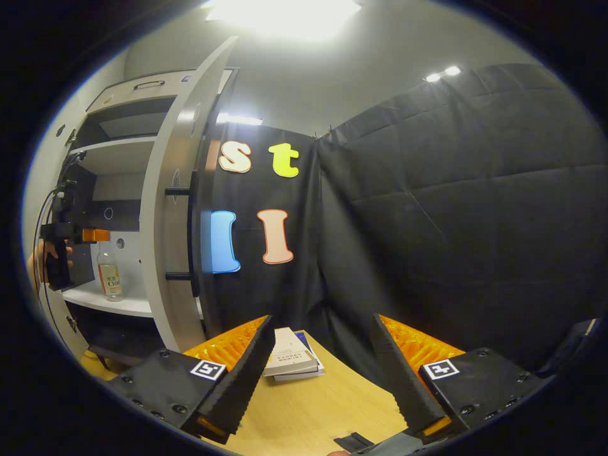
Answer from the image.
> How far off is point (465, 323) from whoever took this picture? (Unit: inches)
17.8 inches
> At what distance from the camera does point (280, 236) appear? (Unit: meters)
1.057 meters
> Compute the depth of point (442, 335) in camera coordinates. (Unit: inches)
20.3 inches
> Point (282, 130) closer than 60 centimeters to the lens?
no
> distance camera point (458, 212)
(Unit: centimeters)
53.1 centimeters
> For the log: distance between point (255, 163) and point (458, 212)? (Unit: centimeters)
104.3 centimeters
